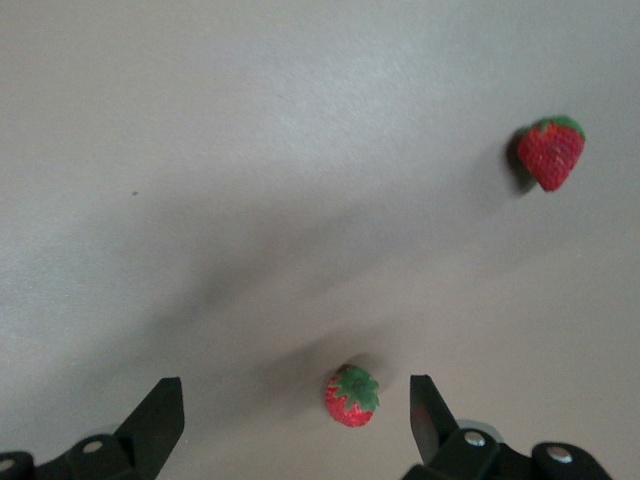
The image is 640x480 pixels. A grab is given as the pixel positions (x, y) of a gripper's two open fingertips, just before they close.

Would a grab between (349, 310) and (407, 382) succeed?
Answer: No

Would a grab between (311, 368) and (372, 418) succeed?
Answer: Yes

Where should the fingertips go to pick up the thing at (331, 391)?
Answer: [[306, 400], [393, 375]]

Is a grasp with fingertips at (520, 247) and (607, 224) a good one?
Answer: No

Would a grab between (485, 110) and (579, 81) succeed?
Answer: No

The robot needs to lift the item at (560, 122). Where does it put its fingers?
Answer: [[530, 223], [548, 82]]

